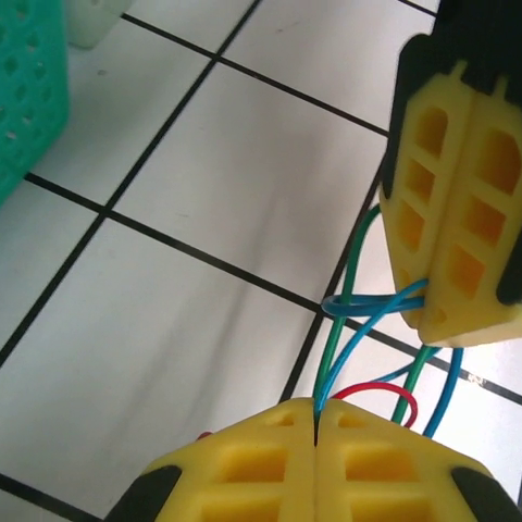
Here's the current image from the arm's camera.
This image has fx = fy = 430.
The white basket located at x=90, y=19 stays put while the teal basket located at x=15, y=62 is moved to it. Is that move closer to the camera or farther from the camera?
Farther.
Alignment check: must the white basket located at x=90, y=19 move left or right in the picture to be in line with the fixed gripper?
Right.
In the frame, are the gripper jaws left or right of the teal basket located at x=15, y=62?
Right.
